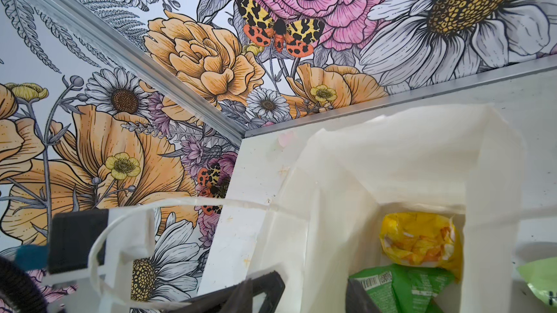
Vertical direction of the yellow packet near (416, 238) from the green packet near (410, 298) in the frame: up
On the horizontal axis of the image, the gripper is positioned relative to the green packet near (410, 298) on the left.
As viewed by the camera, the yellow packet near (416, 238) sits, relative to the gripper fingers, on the right.
